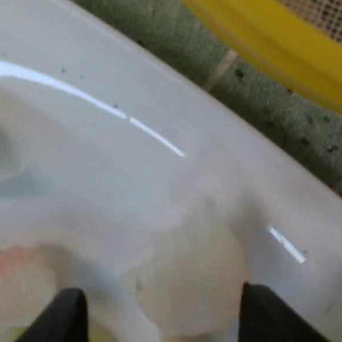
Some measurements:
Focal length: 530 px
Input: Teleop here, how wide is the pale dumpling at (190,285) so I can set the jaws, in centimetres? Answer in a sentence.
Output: The pale dumpling at (190,285) is roughly 3.7 centimetres across.
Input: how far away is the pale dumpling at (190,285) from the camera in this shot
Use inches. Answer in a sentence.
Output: Measured from the camera, the pale dumpling at (190,285) is 6.4 inches away.
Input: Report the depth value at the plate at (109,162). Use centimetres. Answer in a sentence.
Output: The depth of the plate at (109,162) is 16.0 centimetres.
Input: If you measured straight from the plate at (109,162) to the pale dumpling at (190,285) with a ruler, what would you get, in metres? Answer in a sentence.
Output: The straight-line distance between the plate at (109,162) and the pale dumpling at (190,285) is 0.045 metres.
